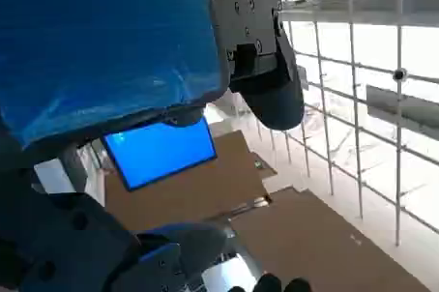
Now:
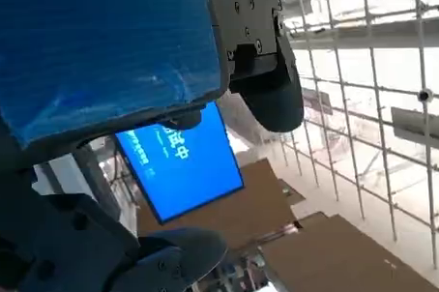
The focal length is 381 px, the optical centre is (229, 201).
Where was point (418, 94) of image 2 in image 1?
[393, 73]
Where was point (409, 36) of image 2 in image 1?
[389, 13]
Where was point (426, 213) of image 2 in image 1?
[393, 192]
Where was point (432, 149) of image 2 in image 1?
[403, 129]
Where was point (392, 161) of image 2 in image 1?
[363, 140]
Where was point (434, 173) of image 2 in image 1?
[403, 153]
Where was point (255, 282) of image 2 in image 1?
[224, 254]
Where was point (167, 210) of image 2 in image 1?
[137, 178]
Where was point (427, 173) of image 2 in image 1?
[397, 153]
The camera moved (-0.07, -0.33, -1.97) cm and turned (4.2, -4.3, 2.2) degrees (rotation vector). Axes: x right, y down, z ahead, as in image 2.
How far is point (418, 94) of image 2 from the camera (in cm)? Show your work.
Match in image 1: (393, 73)
Lens distortion: small
Corrected for the turn = (393, 73) rotated by (-4.2, 4.3, -2.2) degrees = (419, 93)
Disparity in x = 419 − 418 = 1 px, too small to triangulate
Depth ≈ 317.2 cm
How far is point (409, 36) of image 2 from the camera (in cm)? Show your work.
Match in image 1: (389, 13)
Lens distortion: small
Corrected for the turn = (389, 13) rotated by (-4.2, 4.3, -2.2) degrees = (411, 34)
Disparity in x = 411 − 409 = 2 px, too small to triangulate
Depth ≈ 297.6 cm
